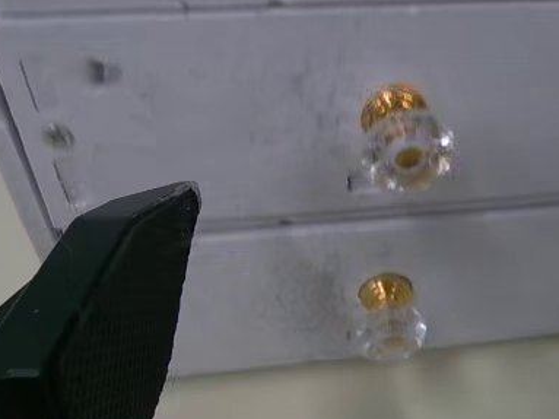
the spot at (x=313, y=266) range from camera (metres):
0.148
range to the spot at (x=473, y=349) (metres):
0.173
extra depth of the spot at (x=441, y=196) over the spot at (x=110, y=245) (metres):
0.060
